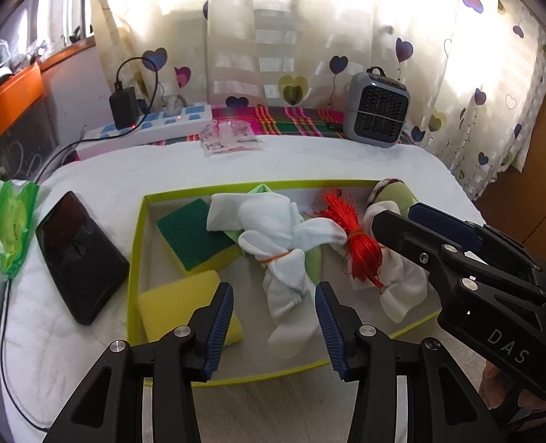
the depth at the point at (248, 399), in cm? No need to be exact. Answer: The depth of the point at (248, 399) is 12 centimetres.
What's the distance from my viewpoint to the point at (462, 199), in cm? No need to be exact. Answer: The point at (462, 199) appears at a camera distance of 31 centimetres.
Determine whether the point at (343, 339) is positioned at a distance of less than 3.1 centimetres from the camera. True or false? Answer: false
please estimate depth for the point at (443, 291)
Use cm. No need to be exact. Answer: Seen from the camera, the point at (443, 291) lies at a depth of 6 centimetres.
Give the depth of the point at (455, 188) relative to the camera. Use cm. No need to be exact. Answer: From where the picture was taken, the point at (455, 188) is about 32 centimetres away.
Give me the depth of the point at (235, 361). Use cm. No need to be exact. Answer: From where the picture was taken, the point at (235, 361) is about 13 centimetres away.
